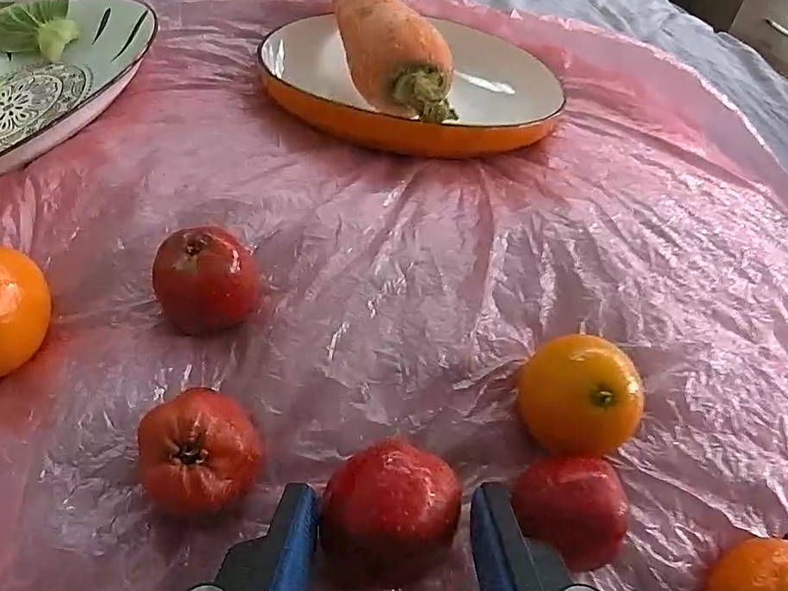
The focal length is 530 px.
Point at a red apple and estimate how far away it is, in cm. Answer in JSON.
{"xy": [389, 512], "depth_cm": 10.9}
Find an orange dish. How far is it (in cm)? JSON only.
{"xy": [411, 126], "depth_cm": 21.0}
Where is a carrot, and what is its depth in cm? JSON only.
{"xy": [386, 29], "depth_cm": 21.3}
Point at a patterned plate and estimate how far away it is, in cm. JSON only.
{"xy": [113, 40], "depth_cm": 24.8}
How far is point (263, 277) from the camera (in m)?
0.165
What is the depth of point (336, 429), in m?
0.139
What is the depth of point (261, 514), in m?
0.124
